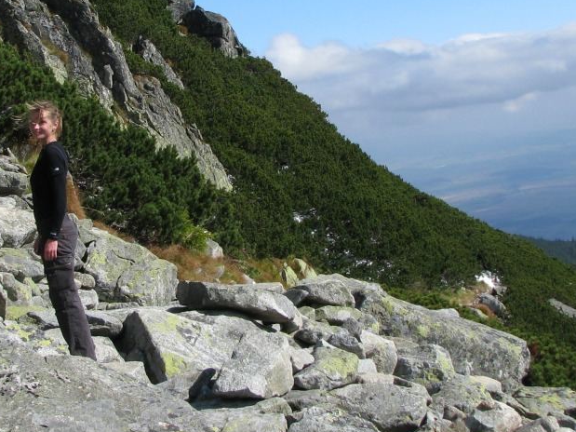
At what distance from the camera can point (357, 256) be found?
84.0 ft

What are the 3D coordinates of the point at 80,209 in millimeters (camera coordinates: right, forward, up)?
(-3908, 13482, 134)

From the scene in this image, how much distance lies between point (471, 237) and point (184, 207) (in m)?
21.9

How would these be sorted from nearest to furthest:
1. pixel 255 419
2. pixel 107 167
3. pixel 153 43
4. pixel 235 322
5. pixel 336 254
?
pixel 255 419 → pixel 235 322 → pixel 107 167 → pixel 336 254 → pixel 153 43

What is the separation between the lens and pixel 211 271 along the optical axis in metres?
15.1

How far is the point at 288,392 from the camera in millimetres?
8486

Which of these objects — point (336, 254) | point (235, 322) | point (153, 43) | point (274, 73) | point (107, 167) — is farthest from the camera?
point (274, 73)

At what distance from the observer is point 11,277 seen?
9264 mm

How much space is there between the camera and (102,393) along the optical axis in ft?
20.0

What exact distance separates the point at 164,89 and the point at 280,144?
19.7ft

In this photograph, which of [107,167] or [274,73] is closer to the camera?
[107,167]

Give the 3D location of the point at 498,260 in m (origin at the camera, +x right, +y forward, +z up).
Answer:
(8.96, 32.57, -1.79)

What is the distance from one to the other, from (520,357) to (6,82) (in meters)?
11.3

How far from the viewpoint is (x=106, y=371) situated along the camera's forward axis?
6725 mm

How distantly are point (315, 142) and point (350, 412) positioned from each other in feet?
93.0

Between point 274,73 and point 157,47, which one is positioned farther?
point 274,73

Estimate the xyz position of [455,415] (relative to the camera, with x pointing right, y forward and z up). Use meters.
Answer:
(1.81, 8.48, -2.15)

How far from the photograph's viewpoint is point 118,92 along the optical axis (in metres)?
26.1

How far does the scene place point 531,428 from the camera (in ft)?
28.8

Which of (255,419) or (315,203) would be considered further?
(315,203)

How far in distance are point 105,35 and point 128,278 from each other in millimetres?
18414

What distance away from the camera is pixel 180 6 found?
142 feet

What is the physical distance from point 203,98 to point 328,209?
344 inches
